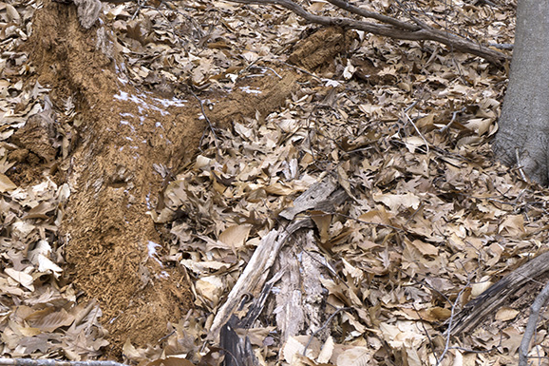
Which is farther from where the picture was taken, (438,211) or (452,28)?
(452,28)

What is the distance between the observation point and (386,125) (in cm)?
390

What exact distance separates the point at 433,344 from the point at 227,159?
5.67 feet

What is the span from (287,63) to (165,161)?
149 centimetres

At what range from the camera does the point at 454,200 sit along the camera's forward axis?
3.42 meters

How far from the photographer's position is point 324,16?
4.62 meters

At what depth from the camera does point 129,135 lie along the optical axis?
348cm

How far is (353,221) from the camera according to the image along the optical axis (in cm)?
319

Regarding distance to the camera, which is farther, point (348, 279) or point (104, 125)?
point (104, 125)

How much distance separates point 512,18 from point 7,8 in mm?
4450

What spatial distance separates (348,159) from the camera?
365cm

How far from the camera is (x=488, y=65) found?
178 inches

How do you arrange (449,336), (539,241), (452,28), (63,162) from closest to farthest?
(449,336) < (539,241) < (63,162) < (452,28)

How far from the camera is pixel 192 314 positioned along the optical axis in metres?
2.76

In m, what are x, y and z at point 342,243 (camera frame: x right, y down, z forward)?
(0.36, 0.32, 3.08)

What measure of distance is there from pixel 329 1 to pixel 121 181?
2403mm

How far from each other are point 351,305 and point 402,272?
0.39 metres

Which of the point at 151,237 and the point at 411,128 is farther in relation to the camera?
the point at 411,128

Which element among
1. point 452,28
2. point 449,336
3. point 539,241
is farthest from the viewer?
point 452,28

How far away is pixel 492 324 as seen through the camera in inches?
105

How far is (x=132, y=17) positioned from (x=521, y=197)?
3.20 meters

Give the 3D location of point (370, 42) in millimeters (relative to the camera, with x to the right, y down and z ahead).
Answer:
(818, -1194, 4791)

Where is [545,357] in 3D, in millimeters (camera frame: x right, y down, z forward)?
(1129, 725, 2420)
